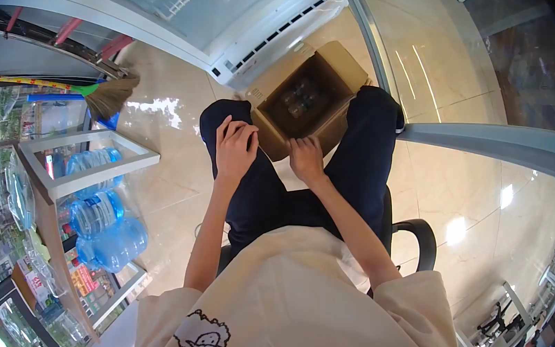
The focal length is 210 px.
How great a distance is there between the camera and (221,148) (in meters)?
0.447

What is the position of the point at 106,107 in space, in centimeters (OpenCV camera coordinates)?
(-106.1, -42.3, 95.7)

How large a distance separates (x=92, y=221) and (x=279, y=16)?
4.369ft

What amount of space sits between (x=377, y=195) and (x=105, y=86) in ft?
4.598

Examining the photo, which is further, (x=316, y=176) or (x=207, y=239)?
(x=316, y=176)

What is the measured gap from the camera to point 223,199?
0.442 m

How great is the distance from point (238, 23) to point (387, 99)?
0.491 metres

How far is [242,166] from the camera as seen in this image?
0.453m

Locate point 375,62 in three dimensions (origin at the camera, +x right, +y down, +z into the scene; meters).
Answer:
(0.291, -0.326, 0.516)

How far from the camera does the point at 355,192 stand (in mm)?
443

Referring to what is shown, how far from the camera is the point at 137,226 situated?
111.0 centimetres

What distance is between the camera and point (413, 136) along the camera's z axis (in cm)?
42.2

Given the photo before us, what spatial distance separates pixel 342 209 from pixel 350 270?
0.145 m

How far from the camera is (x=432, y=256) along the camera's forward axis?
0.395 metres

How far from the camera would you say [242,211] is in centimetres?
53.6

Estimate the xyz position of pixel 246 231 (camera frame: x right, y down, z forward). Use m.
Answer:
(-0.077, 0.143, 0.512)

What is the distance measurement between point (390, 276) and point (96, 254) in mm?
1334

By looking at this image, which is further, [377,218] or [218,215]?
[377,218]

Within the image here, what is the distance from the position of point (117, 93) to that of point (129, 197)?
26.15 inches

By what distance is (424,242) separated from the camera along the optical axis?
0.418m
